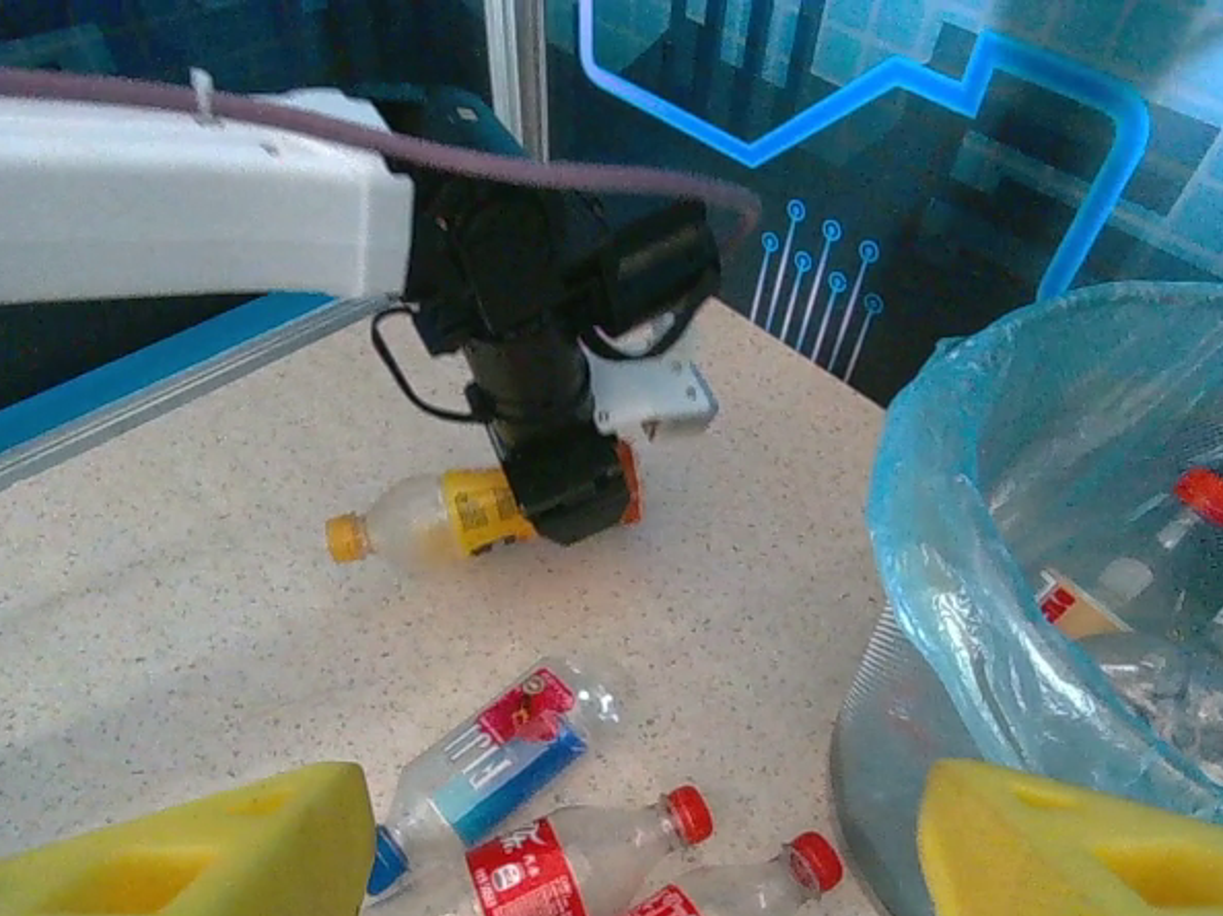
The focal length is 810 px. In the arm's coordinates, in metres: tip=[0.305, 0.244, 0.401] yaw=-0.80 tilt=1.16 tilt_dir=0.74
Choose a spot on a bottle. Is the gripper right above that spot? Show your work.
Bottle: at (544, 884)
Going straight down, the gripper lands: below the image
Gap right in the image ≈ -0.027 m
Gap up in the image ≈ 0.077 m
Image right, in the arm's axes = (cos(yaw), sin(yaw)) = (cos(-0.80), sin(-0.80)) = (0.697, -0.717)
Image up, in the arm's axes = (-sin(yaw), cos(yaw)) = (0.717, 0.697)
Move = gap right * image right + gap up * image up = -0.027 * (0.697, -0.717) + 0.077 * (0.717, 0.697) = (0.036, 0.073) m
Target = tip + move = (0.305, 0.244) + (0.036, 0.073) = (0.341, 0.317) m
Length of the move = sqrt(0.036^2 + 0.073^2) = 0.081 m
Lined up (within 0.02 m)? 0.081 >= 0.02, so no
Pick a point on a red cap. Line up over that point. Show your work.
Red cap: at (1199, 488)
Going straight down, the gripper lands: below the image
Gap right in the image ≈ 0.288 m
Gap up in the image ≈ 0.226 m
Image right, in the arm's axes = (cos(yaw), sin(yaw)) = (cos(-0.80), sin(-0.80)) = (0.697, -0.717)
Image up, in the arm's axes = (-sin(yaw), cos(yaw)) = (0.717, 0.697)
Move = gap right * image right + gap up * image up = 0.288 * (0.697, -0.717) + 0.226 * (0.717, 0.697) = (0.363, -0.049) m
Target = tip + move = (0.305, 0.244) + (0.363, -0.049) = (0.668, 0.195) m
Length of the move = sqrt(0.363^2 + (-0.049)^2) = 0.366 m
Lined up already (within 0.02 m)? 0.366 >= 0.02, so no
